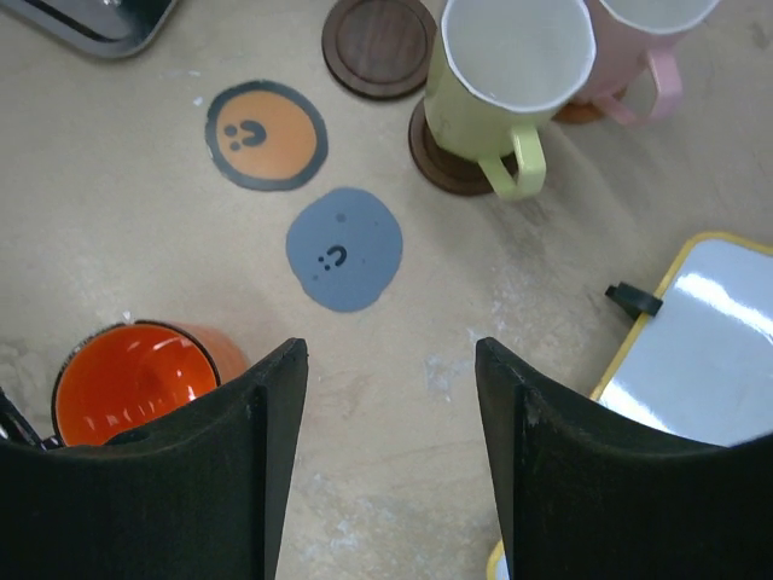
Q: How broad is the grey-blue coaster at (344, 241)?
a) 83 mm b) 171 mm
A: a)
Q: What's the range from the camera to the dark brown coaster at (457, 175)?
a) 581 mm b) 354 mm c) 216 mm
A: b)
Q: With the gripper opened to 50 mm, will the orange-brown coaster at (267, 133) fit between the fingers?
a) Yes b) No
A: b)
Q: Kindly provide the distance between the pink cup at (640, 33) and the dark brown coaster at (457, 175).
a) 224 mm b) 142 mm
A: b)
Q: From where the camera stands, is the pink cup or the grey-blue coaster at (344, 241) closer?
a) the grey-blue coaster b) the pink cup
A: b)
